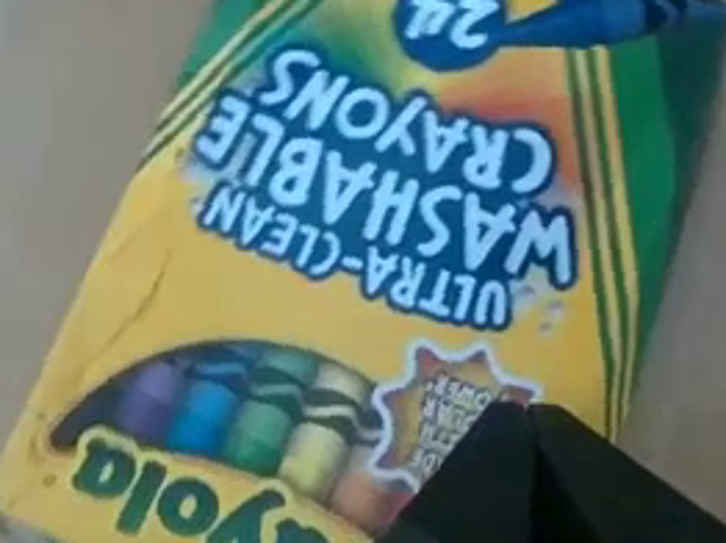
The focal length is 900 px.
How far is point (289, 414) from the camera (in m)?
0.115
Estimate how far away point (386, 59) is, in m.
0.123
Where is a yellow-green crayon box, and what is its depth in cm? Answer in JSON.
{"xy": [381, 264], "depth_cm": 11.7}
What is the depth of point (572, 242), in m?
0.115
